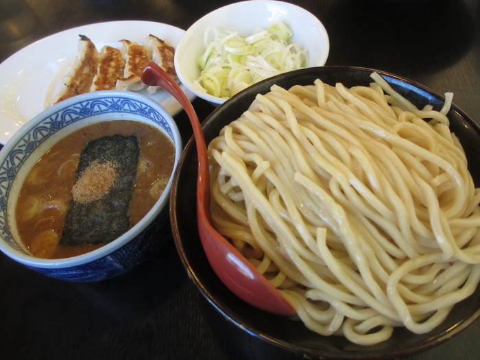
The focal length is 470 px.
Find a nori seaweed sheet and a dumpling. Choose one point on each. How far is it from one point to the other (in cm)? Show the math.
Nori seaweed sheet: pixel (110, 204), depth ≈ 29.5 cm
Dumpling: pixel (80, 70), depth ≈ 41.3 cm
Offset in the image plane ≈ 12.5 cm
Depth offset = 41.3 - 29.5 = 11.8 cm
Distance = √(offset in the image plane² + depth offset²) = √(12.5² + 11.8²) = 17.2 cm
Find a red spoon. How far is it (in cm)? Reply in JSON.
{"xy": [209, 235], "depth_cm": 23.4}
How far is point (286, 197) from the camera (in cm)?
24.3
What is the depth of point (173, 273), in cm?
30.4
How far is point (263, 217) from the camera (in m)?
0.24
